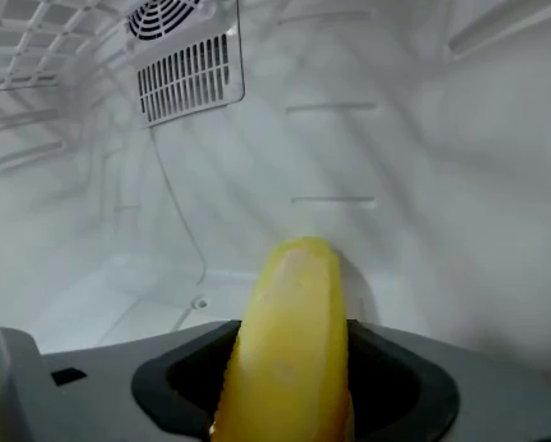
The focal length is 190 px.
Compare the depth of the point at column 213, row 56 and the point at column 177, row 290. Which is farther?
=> The point at column 177, row 290, I'd say.
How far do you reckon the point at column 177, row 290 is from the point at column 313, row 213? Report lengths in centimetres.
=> Best guess: 15 cm.
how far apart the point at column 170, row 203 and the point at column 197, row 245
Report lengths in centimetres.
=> I'd say 5 cm.
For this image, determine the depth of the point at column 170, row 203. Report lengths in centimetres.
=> Roughly 16 cm.
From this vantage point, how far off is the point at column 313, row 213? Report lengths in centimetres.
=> Around 13 cm.
